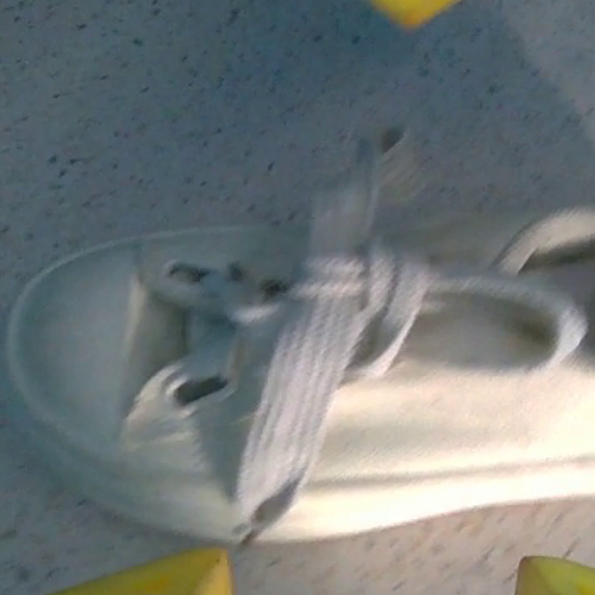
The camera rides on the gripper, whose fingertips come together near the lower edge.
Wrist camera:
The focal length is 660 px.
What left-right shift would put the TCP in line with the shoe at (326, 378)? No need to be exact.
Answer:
1 cm to the left.
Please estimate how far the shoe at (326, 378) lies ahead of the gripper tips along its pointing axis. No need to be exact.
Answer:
6 cm.
